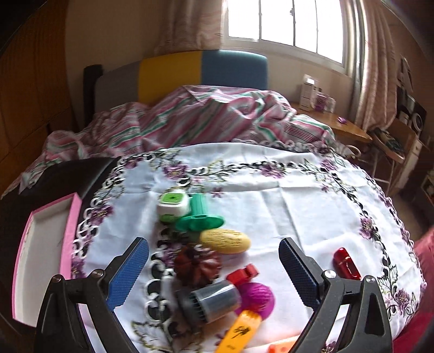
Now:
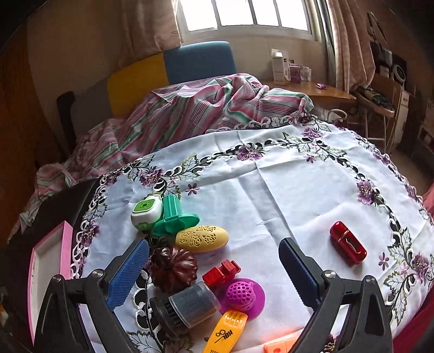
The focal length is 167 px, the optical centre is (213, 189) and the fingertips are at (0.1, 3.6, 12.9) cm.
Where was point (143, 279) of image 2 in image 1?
[158, 271]
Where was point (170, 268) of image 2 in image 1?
[196, 263]
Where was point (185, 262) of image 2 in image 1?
[210, 260]
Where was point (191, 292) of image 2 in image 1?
[216, 288]
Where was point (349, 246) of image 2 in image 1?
[348, 270]
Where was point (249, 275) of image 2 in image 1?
[264, 281]
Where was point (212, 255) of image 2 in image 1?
[232, 258]
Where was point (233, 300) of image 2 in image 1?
[255, 300]
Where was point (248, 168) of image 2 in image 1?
[271, 185]
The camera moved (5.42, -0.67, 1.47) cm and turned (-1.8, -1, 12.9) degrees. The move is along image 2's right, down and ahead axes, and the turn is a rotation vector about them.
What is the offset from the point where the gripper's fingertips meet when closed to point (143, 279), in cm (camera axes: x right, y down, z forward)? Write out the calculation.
Match in image 1: (158, 271)
Lens distortion: too large to triangulate
Depth ≈ 20.2 cm
Right of the camera ≈ -10.2 cm
Down from the camera ≈ 13.1 cm
Offset = (right, down, depth) - fingertips = (-10.2, 13.1, 20.2) - (0.1, 3.6, 12.9) = (-10.3, 9.5, 7.3) cm
Between the fingers? no
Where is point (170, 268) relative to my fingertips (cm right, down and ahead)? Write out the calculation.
Match in image 1: (196, 263)
Lens distortion: too large to triangulate
Depth ≈ 17.9 cm
Right of the camera ≈ -5.1 cm
Down from the camera ≈ 9.4 cm
Offset = (right, down, depth) - fingertips = (-5.1, 9.4, 17.9) - (0.1, 3.6, 12.9) = (-5.2, 5.8, 5.0) cm
Between the fingers? no
